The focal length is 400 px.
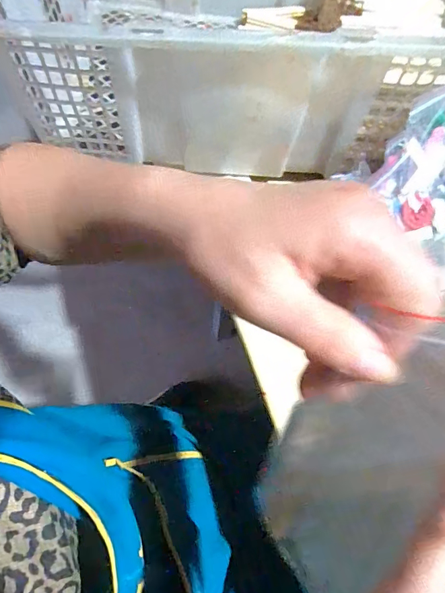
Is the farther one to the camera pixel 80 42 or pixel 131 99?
pixel 131 99

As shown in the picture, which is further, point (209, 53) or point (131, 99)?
point (131, 99)

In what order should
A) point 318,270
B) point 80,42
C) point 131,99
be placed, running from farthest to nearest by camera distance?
point 131,99, point 80,42, point 318,270

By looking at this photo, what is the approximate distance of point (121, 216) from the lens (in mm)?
211

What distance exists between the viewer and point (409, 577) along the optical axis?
0.479 feet

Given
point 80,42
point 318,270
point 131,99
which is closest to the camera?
point 318,270

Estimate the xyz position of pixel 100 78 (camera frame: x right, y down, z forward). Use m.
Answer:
(-0.110, -0.189, 0.359)

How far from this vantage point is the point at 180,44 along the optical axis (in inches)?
12.80

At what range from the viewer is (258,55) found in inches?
13.39

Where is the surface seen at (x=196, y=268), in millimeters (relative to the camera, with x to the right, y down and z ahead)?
(-12, -10, 169)

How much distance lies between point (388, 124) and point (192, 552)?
468 mm

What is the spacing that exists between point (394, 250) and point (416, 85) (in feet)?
1.01

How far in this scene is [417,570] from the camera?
146 mm

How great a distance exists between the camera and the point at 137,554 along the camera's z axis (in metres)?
0.31

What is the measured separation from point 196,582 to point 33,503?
210mm

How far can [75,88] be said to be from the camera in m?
0.37

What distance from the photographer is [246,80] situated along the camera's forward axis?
364mm

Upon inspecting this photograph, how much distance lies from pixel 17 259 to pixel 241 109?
256 millimetres

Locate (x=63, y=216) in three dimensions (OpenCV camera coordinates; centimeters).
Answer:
(-10.5, -5.0, 25.8)

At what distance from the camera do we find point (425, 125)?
0.38 meters

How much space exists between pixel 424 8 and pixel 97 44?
355mm

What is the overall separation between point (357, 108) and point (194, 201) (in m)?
0.29

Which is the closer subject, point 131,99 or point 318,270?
point 318,270
